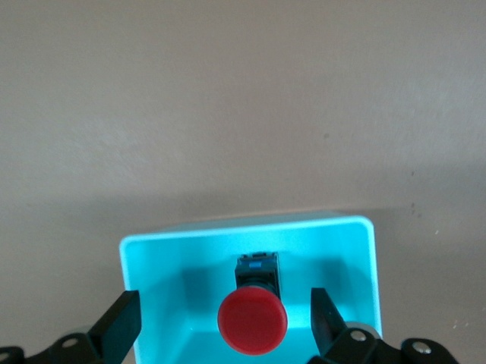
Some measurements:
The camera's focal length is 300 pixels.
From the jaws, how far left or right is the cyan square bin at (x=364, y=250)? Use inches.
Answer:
Right 3.0 in
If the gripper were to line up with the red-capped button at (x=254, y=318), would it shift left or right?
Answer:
Right
